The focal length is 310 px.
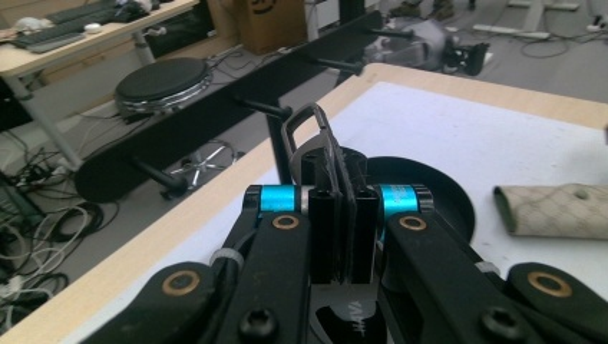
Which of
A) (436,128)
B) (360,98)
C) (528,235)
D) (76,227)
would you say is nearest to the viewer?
(528,235)

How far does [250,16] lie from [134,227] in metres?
1.822

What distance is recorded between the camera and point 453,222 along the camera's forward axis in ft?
1.045

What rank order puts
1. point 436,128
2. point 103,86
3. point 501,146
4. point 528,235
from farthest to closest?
point 103,86 → point 436,128 → point 501,146 → point 528,235

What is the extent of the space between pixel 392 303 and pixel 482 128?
46.0 centimetres

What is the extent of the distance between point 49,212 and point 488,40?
2.933m

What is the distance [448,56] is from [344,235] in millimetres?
2105

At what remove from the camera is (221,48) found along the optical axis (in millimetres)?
2655

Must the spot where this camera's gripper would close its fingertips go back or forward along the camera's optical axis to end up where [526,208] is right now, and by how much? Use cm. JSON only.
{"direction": "forward", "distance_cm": 18.4}

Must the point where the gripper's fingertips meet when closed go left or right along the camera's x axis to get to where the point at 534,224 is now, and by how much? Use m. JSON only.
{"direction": "right", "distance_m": 0.204}

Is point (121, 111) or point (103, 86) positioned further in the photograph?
point (103, 86)

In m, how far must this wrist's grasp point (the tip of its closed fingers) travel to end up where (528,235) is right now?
0.295

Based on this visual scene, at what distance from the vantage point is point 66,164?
4.913 feet

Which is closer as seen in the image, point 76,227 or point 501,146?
point 501,146

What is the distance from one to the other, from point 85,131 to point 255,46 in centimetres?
138.1

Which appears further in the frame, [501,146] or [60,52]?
[60,52]

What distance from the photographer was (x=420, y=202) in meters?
0.091

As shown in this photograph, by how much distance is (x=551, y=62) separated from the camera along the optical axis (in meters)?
1.976

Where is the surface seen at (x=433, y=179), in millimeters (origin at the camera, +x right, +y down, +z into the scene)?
(143, 8, 342)

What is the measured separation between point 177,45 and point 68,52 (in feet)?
4.564

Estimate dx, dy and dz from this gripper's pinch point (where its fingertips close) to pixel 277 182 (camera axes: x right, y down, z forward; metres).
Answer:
(-0.045, 0.006, 0.296)

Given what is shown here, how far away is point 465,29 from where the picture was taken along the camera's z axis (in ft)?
8.233

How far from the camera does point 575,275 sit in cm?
27.2

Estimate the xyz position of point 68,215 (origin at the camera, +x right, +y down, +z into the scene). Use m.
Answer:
(-0.995, 0.184, 1.301)

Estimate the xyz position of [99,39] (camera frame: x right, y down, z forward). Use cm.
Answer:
(-83.2, -54.1, 125.5)

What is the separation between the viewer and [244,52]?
2651mm

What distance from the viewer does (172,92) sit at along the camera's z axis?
1.183 m
